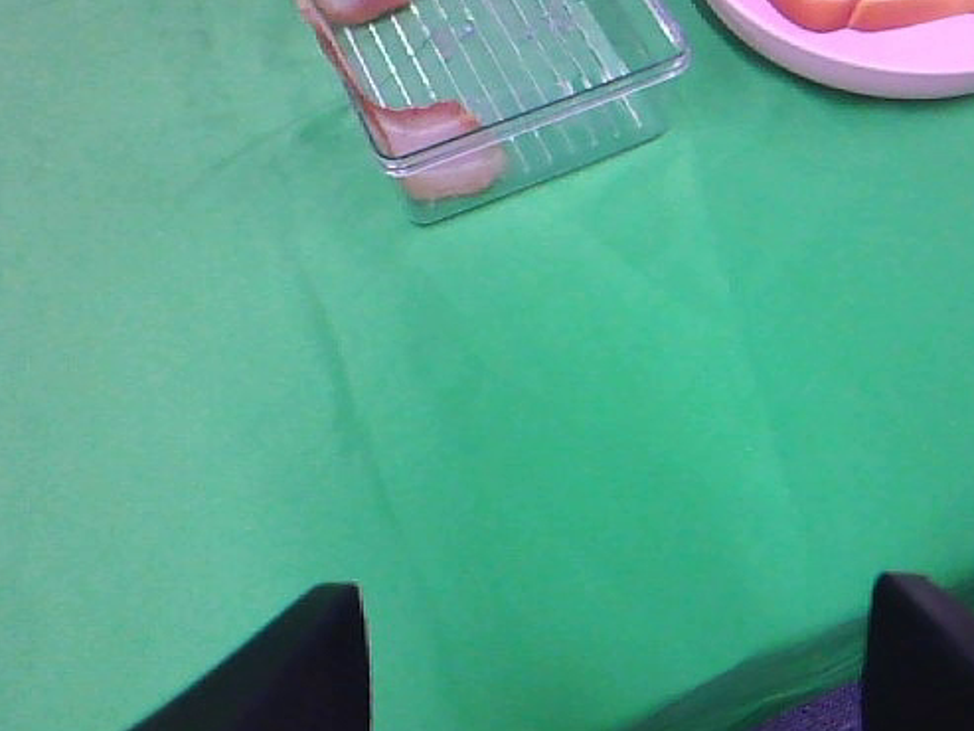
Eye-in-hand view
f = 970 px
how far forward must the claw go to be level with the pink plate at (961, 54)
37.1 cm.
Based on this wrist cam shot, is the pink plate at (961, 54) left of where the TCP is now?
No.
